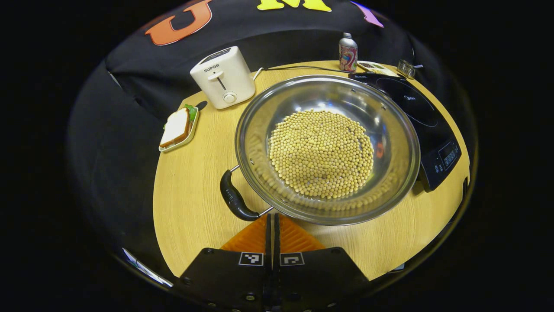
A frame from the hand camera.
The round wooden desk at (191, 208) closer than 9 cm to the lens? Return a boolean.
False
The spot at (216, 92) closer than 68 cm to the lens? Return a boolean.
True
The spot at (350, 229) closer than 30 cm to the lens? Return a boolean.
True
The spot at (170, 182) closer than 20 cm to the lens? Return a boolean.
False
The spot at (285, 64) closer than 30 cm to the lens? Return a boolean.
False
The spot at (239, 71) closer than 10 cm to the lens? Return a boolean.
False
